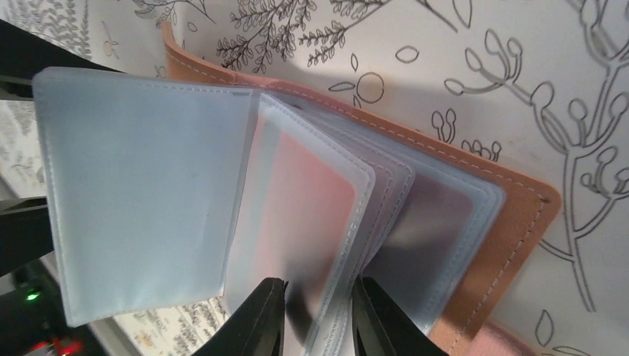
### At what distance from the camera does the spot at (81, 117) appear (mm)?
79

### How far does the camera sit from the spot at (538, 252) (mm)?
80

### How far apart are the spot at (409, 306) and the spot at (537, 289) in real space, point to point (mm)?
34

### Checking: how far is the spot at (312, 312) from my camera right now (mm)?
93

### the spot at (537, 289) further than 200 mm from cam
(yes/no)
No

